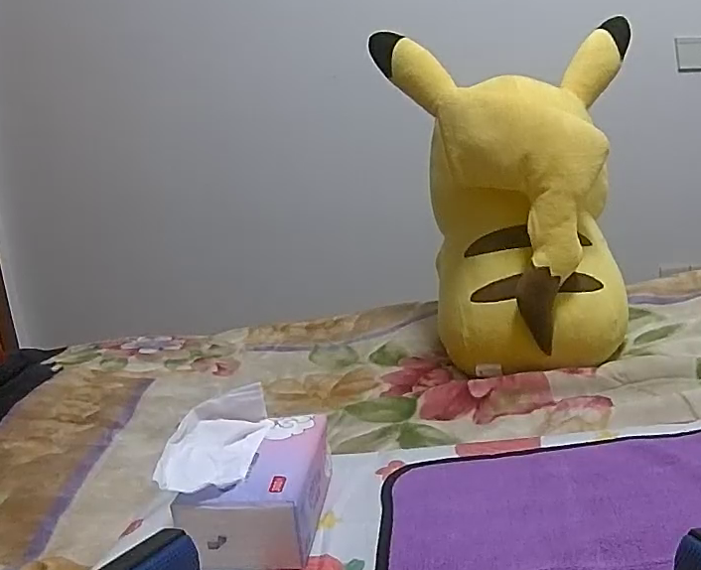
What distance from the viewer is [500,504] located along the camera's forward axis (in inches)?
20.81

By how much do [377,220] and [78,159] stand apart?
0.84 metres

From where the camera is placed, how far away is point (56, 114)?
1.90 metres

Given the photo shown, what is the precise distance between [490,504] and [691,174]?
155.9cm

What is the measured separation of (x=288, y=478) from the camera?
1.655 ft

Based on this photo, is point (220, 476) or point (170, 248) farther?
point (170, 248)

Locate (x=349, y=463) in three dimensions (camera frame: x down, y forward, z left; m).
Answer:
(0.159, 0.649, 0.003)

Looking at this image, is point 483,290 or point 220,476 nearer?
point 220,476

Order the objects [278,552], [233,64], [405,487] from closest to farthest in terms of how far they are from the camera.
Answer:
[278,552]
[405,487]
[233,64]

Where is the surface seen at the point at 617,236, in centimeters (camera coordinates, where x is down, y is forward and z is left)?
(-13.5, 184.8, -69.3)

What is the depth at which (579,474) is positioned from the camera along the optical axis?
55.7 cm

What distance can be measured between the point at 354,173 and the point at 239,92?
0.37m

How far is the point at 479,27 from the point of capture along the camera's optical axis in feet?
5.81

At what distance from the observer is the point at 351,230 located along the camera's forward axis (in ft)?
6.24

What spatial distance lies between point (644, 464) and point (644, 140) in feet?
4.73

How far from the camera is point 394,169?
6.100 feet

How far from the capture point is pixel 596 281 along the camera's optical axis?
0.85 m

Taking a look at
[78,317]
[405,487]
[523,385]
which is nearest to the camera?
[405,487]

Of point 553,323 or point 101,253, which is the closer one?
point 553,323

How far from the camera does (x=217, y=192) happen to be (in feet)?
6.27

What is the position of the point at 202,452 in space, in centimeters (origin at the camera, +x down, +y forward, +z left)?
(12.2, 53.3, 11.2)

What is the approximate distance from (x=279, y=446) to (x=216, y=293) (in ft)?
4.77

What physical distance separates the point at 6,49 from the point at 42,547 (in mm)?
1736
